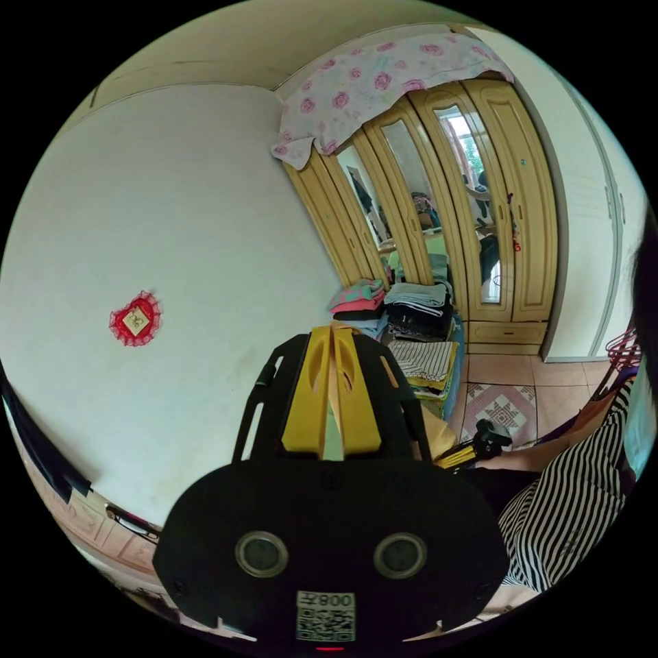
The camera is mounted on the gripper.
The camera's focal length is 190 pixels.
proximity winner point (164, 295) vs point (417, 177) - Point (164, 295).
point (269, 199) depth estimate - 1.22 metres.
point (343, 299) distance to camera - 1.59 metres.
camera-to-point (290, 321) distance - 1.46 metres.
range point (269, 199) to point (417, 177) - 1.11 metres.
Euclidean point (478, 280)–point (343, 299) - 1.14 metres.
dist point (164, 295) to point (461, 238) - 1.93 metres.
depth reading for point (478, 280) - 1.26 metres.
